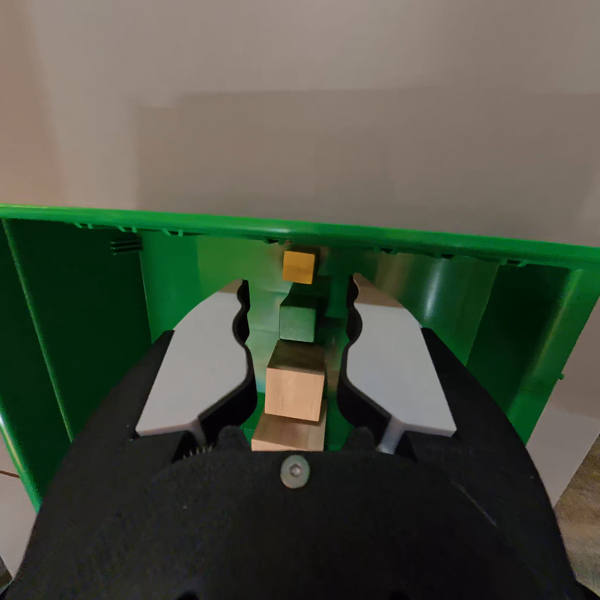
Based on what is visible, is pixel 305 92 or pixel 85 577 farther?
pixel 305 92

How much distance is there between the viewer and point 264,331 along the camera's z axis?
206 millimetres

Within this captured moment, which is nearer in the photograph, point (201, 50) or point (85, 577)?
point (85, 577)

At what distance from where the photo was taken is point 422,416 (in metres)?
0.063

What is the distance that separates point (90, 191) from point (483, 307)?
0.304 meters

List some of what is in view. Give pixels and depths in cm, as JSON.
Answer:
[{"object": "green bin", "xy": [292, 224], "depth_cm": 7.9}]

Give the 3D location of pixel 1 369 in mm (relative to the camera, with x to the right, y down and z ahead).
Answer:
(-157, 36, 132)

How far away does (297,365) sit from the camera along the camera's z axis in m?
0.171

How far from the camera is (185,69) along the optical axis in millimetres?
159

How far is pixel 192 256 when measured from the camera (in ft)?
0.643

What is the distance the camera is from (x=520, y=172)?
14.7 centimetres

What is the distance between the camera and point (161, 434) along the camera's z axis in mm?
60

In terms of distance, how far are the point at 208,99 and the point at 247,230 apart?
0.455 feet

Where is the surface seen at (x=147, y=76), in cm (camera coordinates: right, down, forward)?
(-9.9, -14.5, 16.4)

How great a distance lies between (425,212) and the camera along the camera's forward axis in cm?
16.2

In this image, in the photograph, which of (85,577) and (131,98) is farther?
(131,98)

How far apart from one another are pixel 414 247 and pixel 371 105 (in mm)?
116

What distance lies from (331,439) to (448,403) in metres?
0.192
